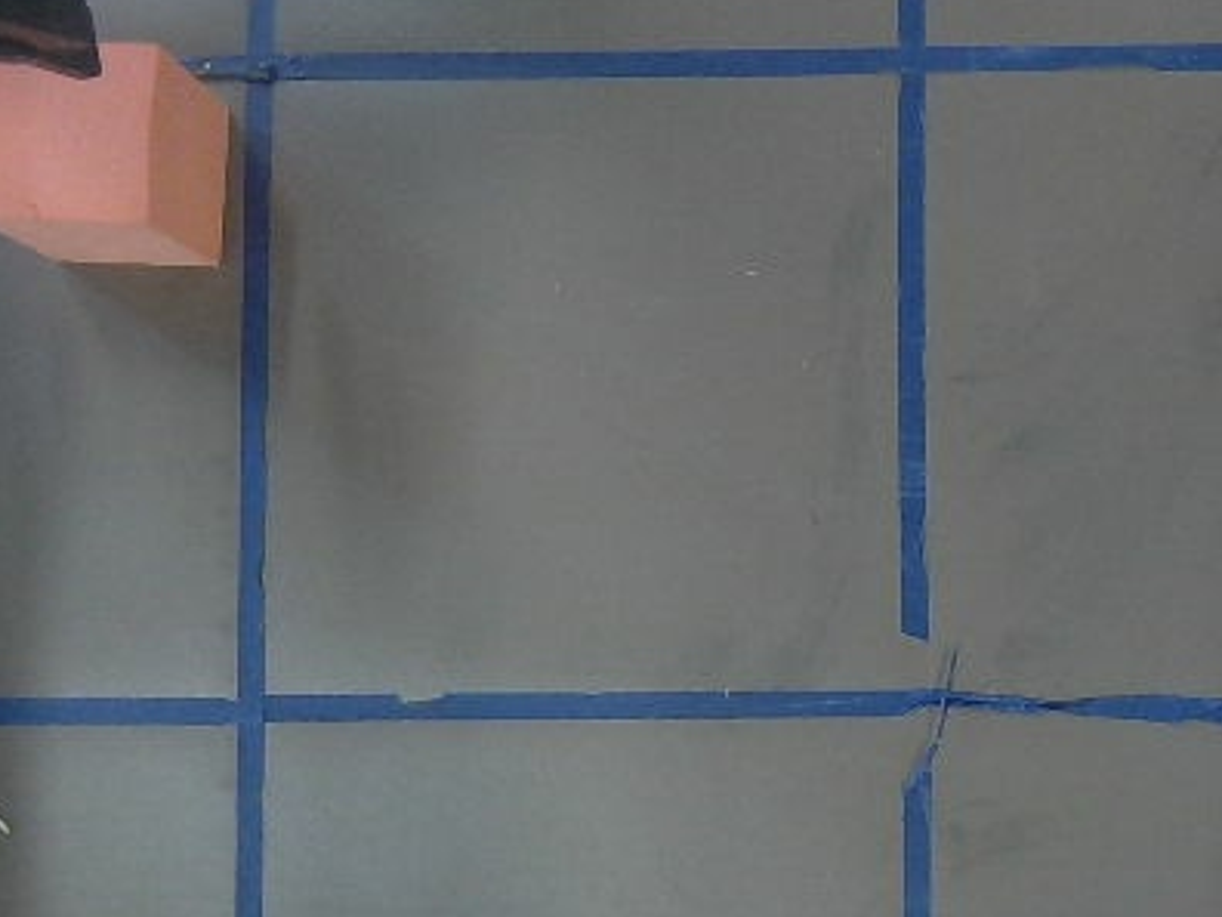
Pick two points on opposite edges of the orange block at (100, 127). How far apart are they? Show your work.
True size ~ 7.8 cm
Opposite edges: (95, 262), (104, 43)
Size in the image = sqrt((104 - 95)**2 + (262 - 43)**2) = 219 px
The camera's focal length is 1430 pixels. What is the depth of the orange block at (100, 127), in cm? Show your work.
Distance = focal length * true size / size in the image = 1430 * 7.8 / 219 = 50.9 cm
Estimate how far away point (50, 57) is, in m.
0.40
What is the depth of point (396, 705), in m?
0.53
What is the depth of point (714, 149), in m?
0.53
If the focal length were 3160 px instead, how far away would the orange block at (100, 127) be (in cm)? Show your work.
Distance = focal length * true size / size in the image = 3160 * 7.8 / 219 = 112.5 cm
